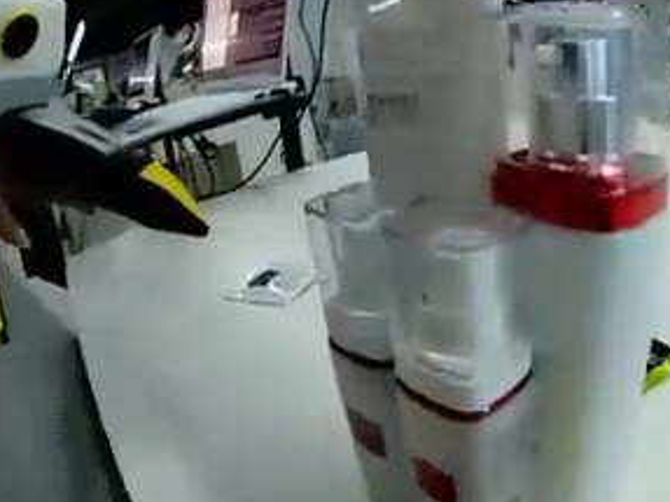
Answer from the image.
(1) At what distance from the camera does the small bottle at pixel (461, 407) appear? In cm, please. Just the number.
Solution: 10.0
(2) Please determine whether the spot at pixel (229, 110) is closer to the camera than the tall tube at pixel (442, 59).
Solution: no
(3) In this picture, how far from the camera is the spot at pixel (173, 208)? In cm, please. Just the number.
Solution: 24.1
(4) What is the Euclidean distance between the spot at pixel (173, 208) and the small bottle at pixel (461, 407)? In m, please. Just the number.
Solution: 0.187
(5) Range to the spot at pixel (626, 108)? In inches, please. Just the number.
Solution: 3.4
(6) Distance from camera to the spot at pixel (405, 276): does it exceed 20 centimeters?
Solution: no
